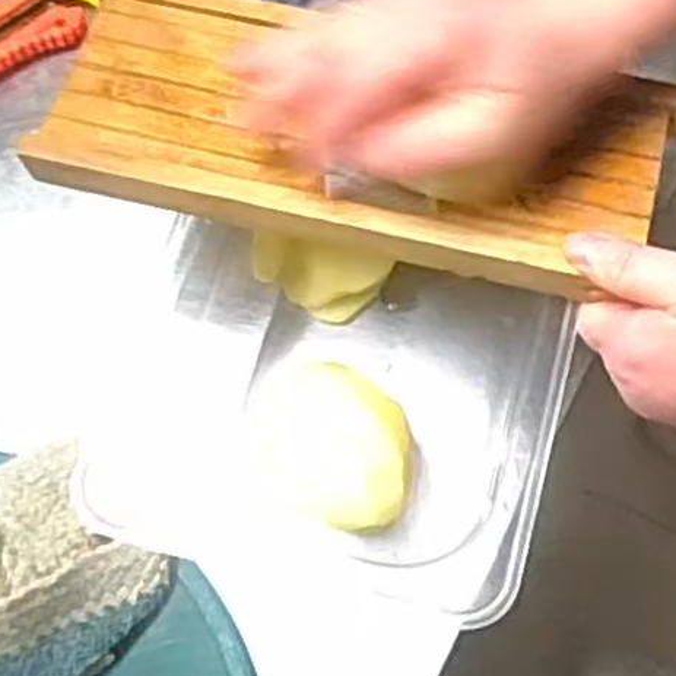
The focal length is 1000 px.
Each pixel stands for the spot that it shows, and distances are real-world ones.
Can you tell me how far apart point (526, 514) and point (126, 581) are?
18.5 cm

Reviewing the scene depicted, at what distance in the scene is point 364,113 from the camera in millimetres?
365

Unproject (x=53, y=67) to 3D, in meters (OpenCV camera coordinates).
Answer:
(-0.158, -0.153, 0.586)

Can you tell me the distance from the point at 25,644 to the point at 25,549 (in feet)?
0.127

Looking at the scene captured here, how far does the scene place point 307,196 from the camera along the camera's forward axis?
1.333ft

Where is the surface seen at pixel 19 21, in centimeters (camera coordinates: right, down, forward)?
(-17.6, -17.9, 58.8)

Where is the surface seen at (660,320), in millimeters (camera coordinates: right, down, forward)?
(120, -6, 359)

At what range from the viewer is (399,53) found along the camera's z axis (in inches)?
13.79

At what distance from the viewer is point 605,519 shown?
120.8cm

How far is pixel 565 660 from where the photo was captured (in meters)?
1.172

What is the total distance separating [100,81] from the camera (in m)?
0.438

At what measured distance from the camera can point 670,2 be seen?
0.354 m

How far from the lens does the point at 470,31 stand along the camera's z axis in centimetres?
34.8

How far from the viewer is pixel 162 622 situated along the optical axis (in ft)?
1.525
